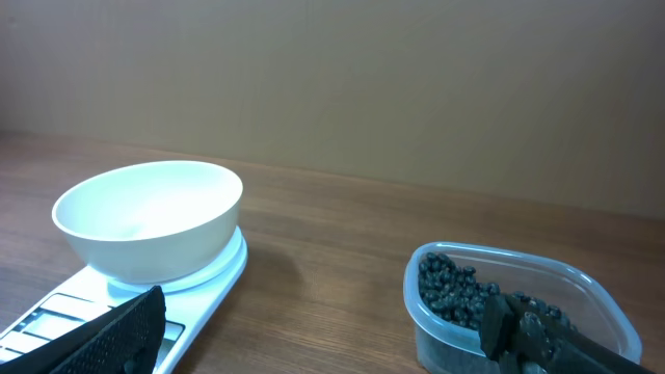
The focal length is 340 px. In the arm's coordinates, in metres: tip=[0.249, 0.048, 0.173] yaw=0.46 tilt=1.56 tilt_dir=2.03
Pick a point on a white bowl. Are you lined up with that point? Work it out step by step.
White bowl: at (147, 217)
Going straight down, the gripper lands: below the picture
Error right in the picture ≈ -0.208 m
Error up in the picture ≈ 0.265 m
Picture right, in the arm's axes = (cos(yaw), sin(yaw)) = (cos(0.46), sin(0.46)) = (0.896, 0.444)
Picture up, in the arm's axes = (-sin(yaw), cos(yaw)) = (-0.444, 0.896)
Move = error right * picture right + error up * picture up = -0.208 * (0.896, 0.444) + 0.265 * (-0.444, 0.896) = (-0.304, 0.145) m
Target = tip + move = (0.249, 0.048) + (-0.304, 0.145) = (-0.055, 0.193) m
Length of the move = sqrt((-0.304)^2 + 0.145^2) = 0.337 m
Lined up (within 0.02 m)? 0.337 >= 0.02, so no
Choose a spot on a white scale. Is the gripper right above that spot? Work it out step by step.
White scale: at (84, 297)
Going straight down, the gripper lands: below the picture
Error right in the picture ≈ -0.219 m
Error up in the picture ≈ 0.161 m
Picture right, in the arm's axes = (cos(yaw), sin(yaw)) = (cos(0.46), sin(0.46)) = (0.896, 0.444)
Picture up, in the arm's axes = (-sin(yaw), cos(yaw)) = (-0.444, 0.896)
Move = error right * picture right + error up * picture up = -0.219 * (0.896, 0.444) + 0.161 * (-0.444, 0.896) = (-0.268, 0.047) m
Target = tip + move = (0.249, 0.048) + (-0.268, 0.047) = (-0.019, 0.095) m
Length of the move = sqrt((-0.268)^2 + 0.047^2) = 0.272 m
Lined up (within 0.02 m)? 0.272 >= 0.02, so no
